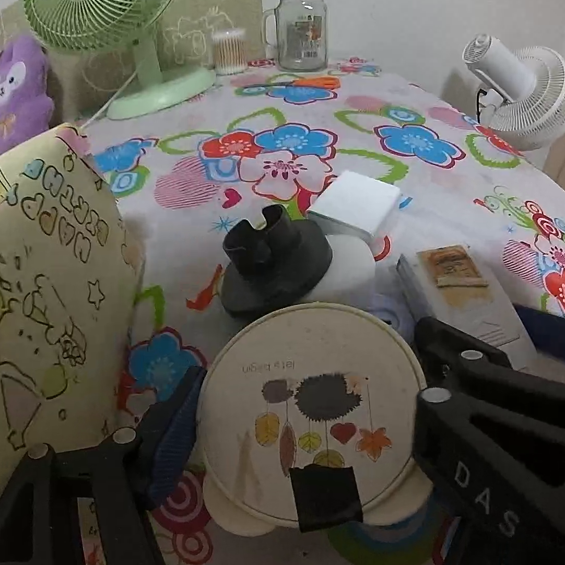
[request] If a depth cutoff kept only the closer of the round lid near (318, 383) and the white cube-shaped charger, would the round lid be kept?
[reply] Yes
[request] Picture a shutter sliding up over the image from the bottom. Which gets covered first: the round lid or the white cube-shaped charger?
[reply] The round lid
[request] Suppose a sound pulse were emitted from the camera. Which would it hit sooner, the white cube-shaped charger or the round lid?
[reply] The round lid
